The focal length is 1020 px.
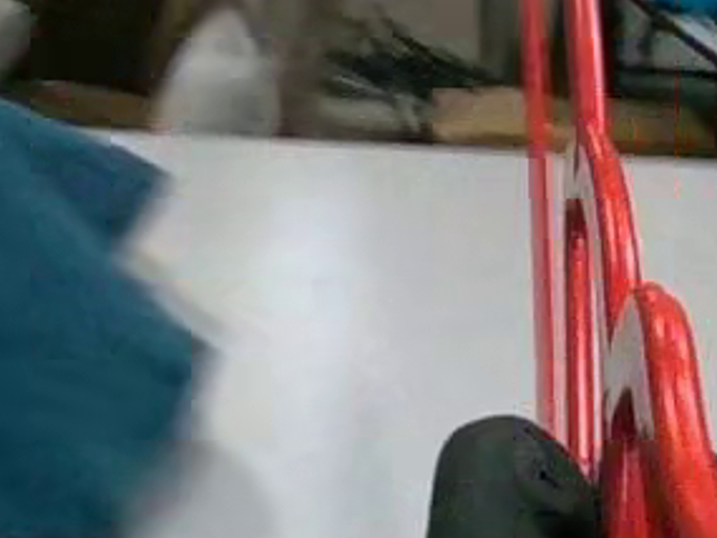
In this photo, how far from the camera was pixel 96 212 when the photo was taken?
41.2 centimetres

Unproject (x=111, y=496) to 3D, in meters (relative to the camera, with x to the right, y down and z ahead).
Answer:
(-0.070, 0.066, 0.297)

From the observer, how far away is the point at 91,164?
416 mm

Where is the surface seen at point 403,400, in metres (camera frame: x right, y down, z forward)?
(0.018, 0.051, 0.390)

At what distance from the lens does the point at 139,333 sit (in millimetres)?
320

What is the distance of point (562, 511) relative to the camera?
7.1cm

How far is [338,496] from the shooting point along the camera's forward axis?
334 millimetres

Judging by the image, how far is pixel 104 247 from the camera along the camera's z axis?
1.157 feet

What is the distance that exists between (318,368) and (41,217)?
12.1cm

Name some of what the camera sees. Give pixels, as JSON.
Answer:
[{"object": "thin red hanger", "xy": [574, 250]}]

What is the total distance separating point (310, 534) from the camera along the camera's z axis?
31.6 cm

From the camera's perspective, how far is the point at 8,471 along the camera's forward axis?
0.985 ft
